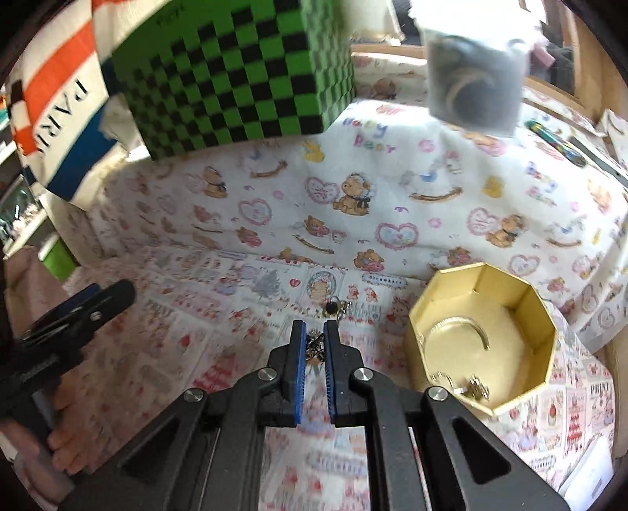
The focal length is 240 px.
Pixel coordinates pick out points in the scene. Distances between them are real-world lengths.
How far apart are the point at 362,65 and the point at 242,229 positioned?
0.713ft

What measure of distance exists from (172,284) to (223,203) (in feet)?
0.40

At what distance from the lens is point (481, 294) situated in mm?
188

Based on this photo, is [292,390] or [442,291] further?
[442,291]

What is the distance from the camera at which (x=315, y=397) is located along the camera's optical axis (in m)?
0.16

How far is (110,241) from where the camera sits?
1.276 ft

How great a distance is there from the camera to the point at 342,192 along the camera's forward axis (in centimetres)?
17.8

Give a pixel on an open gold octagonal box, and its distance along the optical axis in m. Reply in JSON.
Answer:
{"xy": [481, 337], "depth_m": 0.160}

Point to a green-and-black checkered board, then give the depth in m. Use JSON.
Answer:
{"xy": [235, 74], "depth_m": 0.106}

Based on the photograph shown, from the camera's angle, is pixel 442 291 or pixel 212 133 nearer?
pixel 212 133

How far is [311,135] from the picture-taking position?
0.491 ft

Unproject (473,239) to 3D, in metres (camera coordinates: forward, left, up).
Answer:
(0.167, -0.131, 0.021)

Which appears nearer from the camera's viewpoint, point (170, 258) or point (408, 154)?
point (408, 154)

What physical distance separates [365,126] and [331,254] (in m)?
0.13

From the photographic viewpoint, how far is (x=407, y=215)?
0.17m

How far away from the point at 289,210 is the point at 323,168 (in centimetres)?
5.6

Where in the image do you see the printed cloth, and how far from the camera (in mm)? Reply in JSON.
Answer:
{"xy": [220, 298], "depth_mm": 233}

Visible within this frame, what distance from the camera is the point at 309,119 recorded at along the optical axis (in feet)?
0.40

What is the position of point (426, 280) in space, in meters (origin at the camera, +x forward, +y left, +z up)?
(0.217, -0.110, -0.015)

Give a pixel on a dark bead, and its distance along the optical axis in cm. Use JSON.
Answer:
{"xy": [334, 309], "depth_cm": 21.0}

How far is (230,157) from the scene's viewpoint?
181 mm
